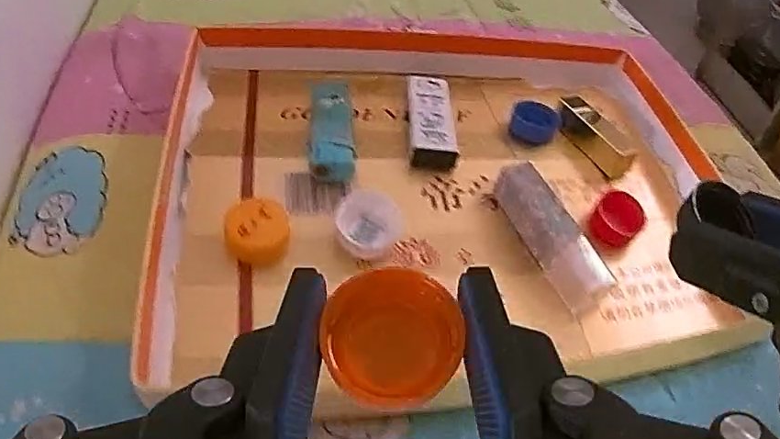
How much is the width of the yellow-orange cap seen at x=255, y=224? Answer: 1.2 inches
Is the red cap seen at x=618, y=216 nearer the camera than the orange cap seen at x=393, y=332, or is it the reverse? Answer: The orange cap
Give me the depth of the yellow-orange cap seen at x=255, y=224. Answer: 9.5 inches
